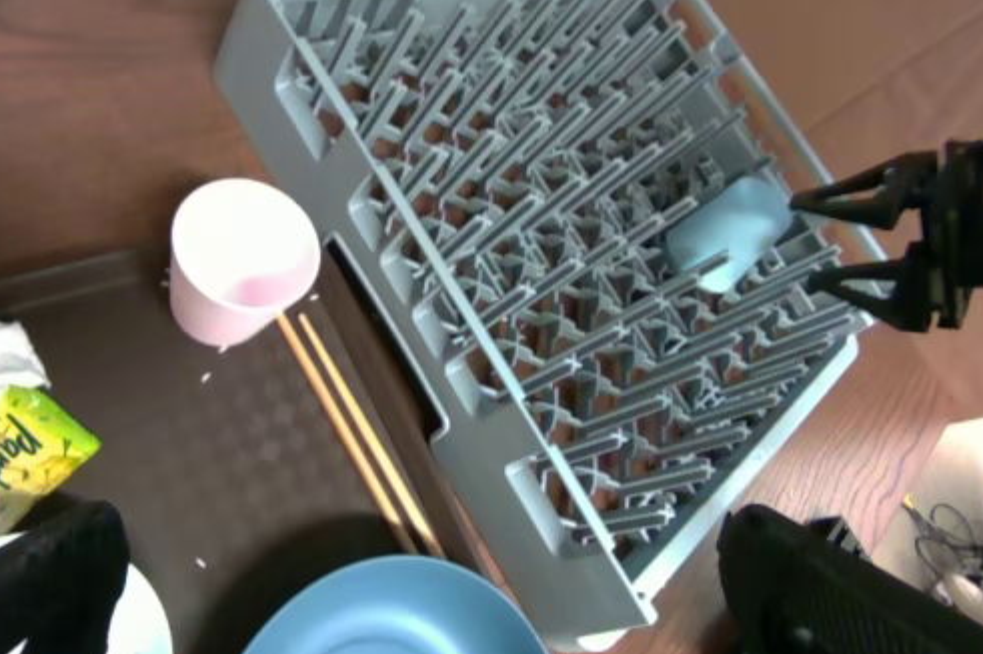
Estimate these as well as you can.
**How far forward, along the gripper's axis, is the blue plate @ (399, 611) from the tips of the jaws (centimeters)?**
~18.2 centimeters.

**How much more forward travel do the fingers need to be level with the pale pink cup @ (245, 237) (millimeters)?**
~276 millimeters.

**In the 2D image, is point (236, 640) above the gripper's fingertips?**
No.

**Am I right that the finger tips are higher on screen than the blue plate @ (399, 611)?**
Yes.

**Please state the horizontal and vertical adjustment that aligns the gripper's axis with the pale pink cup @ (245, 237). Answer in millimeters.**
Left by 104 millimeters, down by 52 millimeters.

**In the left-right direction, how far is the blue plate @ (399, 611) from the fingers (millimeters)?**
Left by 17 millimeters.

